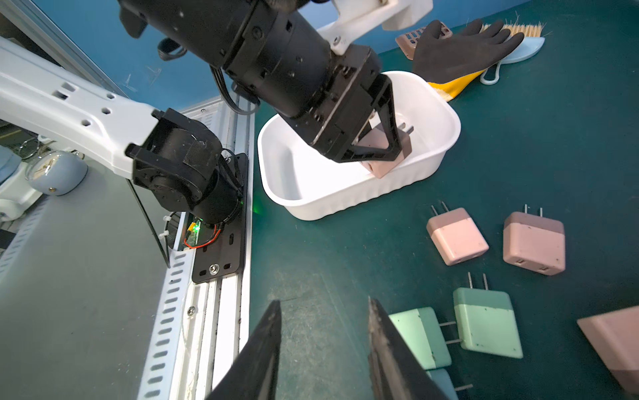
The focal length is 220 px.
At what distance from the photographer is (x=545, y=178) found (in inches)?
10.66

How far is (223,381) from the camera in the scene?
6.5 cm

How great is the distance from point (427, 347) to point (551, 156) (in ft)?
0.91

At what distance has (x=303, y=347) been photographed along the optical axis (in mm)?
236

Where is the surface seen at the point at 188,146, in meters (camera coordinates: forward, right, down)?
(0.242, -0.141, -0.043)

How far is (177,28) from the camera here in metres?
0.10

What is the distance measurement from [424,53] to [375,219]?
299 millimetres

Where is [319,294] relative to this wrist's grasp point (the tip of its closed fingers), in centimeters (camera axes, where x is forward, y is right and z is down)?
(16.6, -0.4, 6.2)

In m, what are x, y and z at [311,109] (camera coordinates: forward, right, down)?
(0.149, -0.005, -0.050)

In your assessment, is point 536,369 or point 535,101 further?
point 535,101

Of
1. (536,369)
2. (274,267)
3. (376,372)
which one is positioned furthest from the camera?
(274,267)

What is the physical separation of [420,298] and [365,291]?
0.185 ft

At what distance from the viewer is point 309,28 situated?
124 mm

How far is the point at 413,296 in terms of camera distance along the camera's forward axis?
0.780 feet

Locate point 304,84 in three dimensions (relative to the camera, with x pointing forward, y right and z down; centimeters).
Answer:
(13.4, -0.9, -5.8)

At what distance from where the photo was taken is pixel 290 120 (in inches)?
6.34

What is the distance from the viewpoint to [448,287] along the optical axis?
23.5cm

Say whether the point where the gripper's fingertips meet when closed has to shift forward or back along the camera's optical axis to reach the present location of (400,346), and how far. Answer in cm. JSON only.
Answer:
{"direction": "back", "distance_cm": 2.1}

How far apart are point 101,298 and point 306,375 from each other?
32.0 centimetres

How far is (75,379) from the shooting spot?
0.27 metres

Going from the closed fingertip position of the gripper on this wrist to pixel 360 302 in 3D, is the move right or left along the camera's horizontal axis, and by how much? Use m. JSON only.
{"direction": "right", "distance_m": 0.042}

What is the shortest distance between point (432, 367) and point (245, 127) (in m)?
0.46

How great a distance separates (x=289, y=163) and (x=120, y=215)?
0.33 metres

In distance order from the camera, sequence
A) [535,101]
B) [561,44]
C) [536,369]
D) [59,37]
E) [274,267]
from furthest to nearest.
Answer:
[59,37]
[561,44]
[535,101]
[274,267]
[536,369]

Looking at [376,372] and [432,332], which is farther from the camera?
[432,332]

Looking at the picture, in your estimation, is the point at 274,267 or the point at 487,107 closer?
the point at 274,267

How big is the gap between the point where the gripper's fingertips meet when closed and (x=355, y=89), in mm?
116
